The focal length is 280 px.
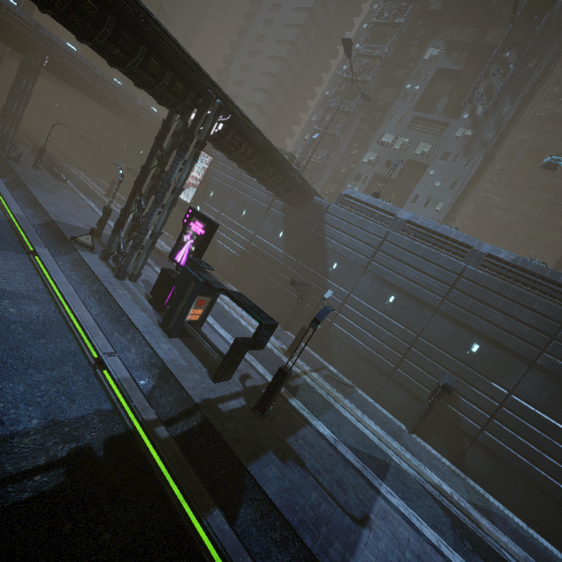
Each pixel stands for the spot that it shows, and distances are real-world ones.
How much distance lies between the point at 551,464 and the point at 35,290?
29423 millimetres

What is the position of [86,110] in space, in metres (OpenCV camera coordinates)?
(-38.07, -33.43, 55.00)

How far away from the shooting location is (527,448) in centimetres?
1667

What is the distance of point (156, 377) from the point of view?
11898 mm

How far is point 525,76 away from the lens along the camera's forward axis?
31609 mm

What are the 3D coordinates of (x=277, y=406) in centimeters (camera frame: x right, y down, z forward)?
(-15, 615, 1380)

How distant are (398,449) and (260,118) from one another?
55469 millimetres

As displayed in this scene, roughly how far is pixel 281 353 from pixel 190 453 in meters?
10.9

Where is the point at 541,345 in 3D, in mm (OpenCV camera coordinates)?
(15795, 3915, 17047)

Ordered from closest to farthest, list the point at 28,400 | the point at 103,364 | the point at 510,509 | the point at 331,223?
the point at 28,400 < the point at 103,364 < the point at 510,509 < the point at 331,223

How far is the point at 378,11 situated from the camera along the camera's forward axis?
38938mm

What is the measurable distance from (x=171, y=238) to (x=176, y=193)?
19713mm

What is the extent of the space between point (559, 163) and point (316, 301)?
98.1 feet

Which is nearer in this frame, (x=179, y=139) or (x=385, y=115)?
(x=179, y=139)

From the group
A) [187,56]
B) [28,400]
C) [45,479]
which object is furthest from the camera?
[187,56]

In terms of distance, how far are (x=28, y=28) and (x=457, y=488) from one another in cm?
5756

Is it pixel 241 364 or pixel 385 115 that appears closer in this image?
pixel 241 364

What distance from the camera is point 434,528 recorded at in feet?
38.5

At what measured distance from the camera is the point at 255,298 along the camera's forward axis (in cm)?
2838

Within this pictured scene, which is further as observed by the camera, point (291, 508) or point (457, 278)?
point (457, 278)

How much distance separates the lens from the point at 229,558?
23.3 ft

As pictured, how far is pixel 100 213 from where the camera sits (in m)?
28.2

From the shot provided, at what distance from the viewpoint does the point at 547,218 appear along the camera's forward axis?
4722 centimetres
